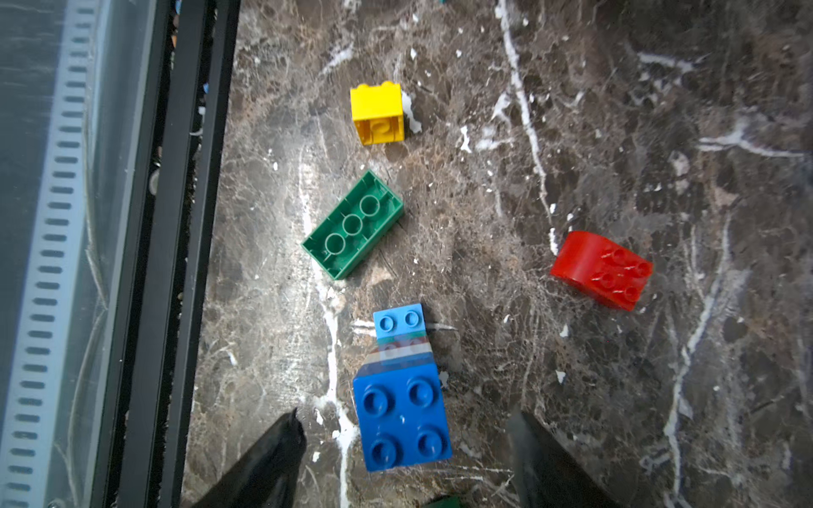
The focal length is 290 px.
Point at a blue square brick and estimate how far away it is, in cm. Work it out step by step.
Position in the image: (403, 422)
Endpoints: (353, 395), (439, 380)
Size in pixels = sqrt((439 - 353)**2 + (395 - 380)**2) = 87 px
Physical size ~ 3.2 cm
Distance = focal length * physical size / size in pixels = 290 * 3.2 / 87 = 10.7 cm
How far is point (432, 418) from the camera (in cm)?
10.3
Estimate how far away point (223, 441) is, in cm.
20.0
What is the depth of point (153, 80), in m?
0.217
